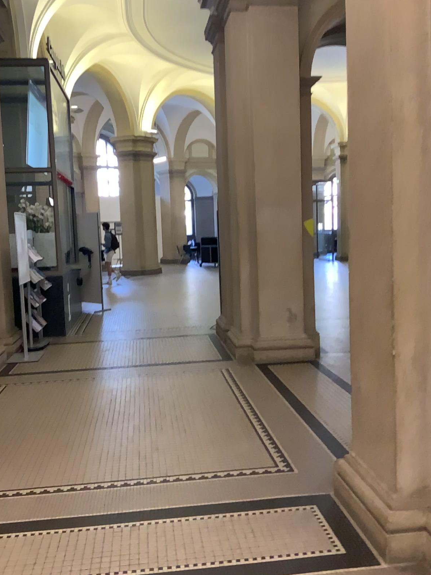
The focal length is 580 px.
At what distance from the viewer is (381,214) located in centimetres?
272

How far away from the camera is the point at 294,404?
4817 millimetres

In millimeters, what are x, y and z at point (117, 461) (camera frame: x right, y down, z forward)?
(-643, 1143, 3828)

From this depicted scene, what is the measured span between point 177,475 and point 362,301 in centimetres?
162

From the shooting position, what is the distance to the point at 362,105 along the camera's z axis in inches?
108

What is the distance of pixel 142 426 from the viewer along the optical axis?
4485mm

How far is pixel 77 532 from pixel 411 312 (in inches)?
78.2

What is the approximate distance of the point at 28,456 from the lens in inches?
156

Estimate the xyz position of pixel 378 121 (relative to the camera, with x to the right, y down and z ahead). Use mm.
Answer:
(745, -756, 2628)

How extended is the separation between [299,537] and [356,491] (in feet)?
1.28

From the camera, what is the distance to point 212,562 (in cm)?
267

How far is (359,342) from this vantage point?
291cm

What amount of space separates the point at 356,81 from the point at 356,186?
53cm

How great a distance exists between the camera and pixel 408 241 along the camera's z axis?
8.72ft

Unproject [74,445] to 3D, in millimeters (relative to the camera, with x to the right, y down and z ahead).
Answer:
(-1003, 1120, 4127)

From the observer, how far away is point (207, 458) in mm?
3824
